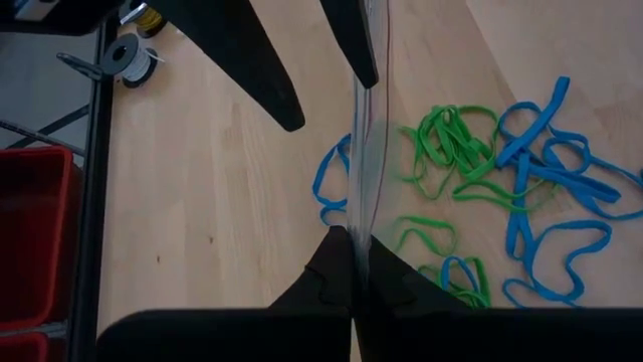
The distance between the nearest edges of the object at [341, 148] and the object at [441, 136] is 4.7 cm.
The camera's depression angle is 62 deg.
